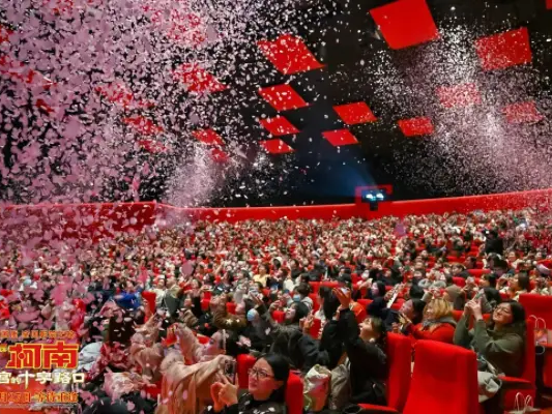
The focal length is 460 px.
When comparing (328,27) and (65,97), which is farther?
(65,97)

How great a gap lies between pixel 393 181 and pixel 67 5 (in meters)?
10.4

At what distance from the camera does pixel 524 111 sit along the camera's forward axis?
31.2 feet

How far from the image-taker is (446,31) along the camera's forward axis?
626 cm

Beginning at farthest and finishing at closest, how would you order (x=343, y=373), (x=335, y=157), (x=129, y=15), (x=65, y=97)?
(x=335, y=157) → (x=65, y=97) → (x=129, y=15) → (x=343, y=373)

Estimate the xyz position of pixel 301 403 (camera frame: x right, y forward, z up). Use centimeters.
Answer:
(11, 197, -85)

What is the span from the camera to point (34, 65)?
23.7ft

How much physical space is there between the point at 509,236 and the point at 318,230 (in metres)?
5.22

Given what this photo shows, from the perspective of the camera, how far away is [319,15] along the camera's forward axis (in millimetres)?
5767

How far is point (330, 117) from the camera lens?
415 inches

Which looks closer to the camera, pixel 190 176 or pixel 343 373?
pixel 343 373

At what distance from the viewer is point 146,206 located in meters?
13.7

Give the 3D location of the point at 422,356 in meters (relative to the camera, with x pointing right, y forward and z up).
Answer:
(0.71, 2.20, -0.72)

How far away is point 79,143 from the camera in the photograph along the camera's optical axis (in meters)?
13.6

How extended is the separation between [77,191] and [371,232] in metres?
9.53

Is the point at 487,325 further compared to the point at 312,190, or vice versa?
the point at 312,190

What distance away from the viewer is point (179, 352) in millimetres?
2746

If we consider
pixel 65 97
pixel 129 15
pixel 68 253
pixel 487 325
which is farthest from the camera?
pixel 68 253

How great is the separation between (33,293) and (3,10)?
11.6ft

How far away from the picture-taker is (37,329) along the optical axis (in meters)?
4.28

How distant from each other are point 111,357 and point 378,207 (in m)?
11.2

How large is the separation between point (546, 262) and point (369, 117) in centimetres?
545

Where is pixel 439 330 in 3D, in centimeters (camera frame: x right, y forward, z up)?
(102, 284, -77)
